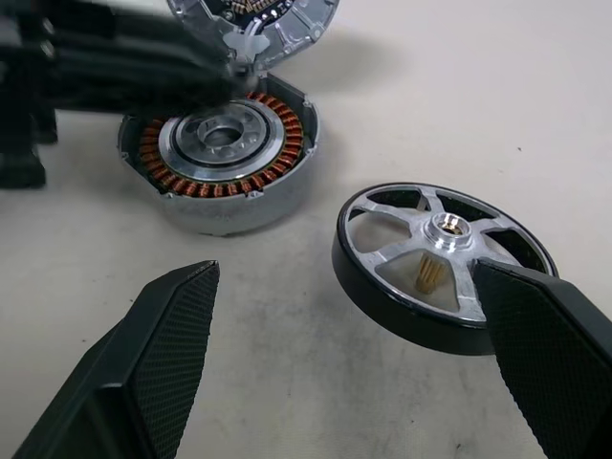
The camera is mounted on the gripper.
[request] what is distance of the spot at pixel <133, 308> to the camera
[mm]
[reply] The camera depth at the spot at pixel <133, 308> is 70 millimeters.
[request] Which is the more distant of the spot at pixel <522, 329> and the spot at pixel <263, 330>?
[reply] Measured from the camera, the farther of the spot at pixel <522, 329> and the spot at pixel <263, 330> is the spot at pixel <263, 330>.
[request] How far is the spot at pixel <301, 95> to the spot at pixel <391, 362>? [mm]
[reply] A straight line from the spot at pixel <301, 95> to the spot at pixel <391, 362> would be 126 millimeters long.
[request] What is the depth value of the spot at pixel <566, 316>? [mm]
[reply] The spot at pixel <566, 316> is at a depth of 66 millimeters.
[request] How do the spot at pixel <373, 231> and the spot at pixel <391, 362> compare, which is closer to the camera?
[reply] The nearer to the camera, of the spot at pixel <373, 231> and the spot at pixel <391, 362>, is the spot at pixel <391, 362>.
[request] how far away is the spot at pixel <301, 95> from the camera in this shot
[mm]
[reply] Measured from the camera, the spot at pixel <301, 95> is 181 millimeters away.
